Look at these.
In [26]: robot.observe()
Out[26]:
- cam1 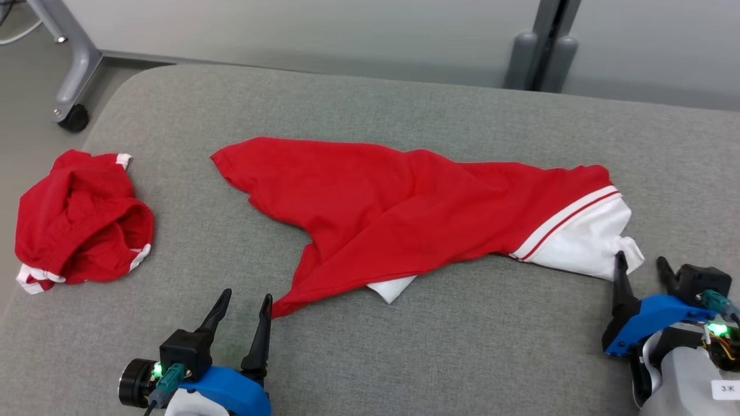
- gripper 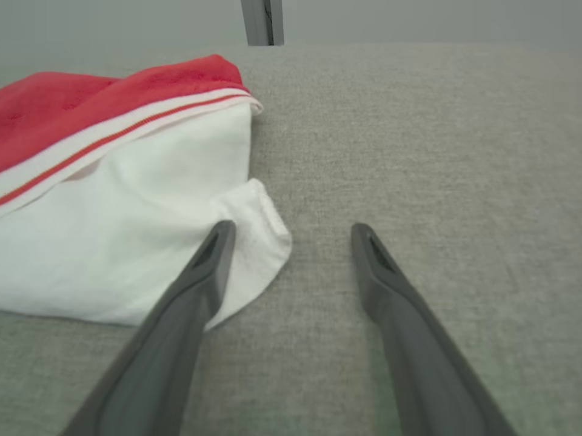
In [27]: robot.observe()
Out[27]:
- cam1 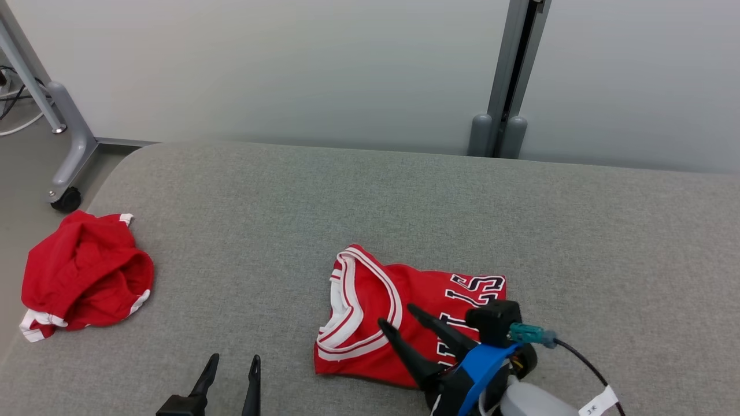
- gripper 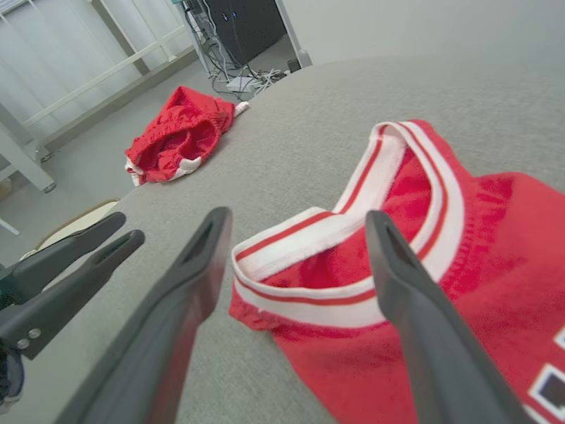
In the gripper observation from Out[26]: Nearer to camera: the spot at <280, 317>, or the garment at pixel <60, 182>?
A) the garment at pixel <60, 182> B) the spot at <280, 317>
B
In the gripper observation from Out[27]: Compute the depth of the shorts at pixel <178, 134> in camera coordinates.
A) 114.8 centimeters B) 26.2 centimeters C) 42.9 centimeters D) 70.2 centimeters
C
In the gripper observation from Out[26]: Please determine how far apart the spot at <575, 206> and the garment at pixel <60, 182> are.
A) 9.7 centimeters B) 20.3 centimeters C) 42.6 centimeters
B
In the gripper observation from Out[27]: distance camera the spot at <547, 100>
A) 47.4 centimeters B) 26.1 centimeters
B
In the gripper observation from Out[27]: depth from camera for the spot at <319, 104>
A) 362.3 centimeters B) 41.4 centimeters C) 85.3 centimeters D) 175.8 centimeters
B
